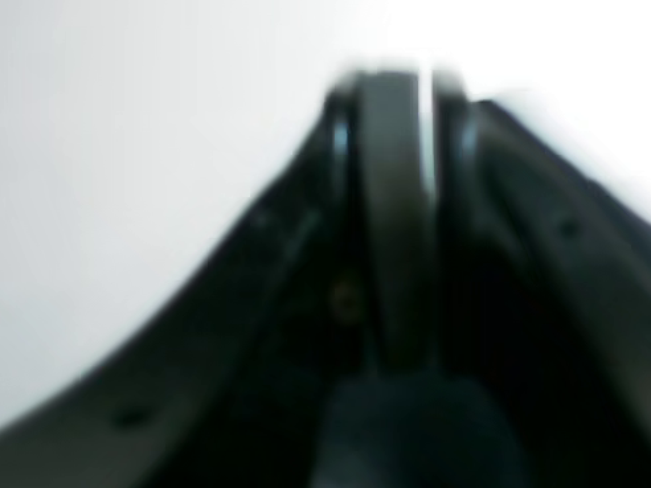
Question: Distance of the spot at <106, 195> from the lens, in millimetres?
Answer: Somewhere near 236 millimetres.

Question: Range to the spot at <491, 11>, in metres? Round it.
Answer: 0.25 metres or so.

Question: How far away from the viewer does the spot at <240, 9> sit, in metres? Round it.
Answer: Close to 0.25 metres.

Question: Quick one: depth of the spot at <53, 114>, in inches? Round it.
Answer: It's about 10 inches away.

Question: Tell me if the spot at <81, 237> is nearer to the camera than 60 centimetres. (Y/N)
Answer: Y

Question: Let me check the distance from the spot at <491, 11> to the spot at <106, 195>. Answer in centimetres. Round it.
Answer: About 14 centimetres.

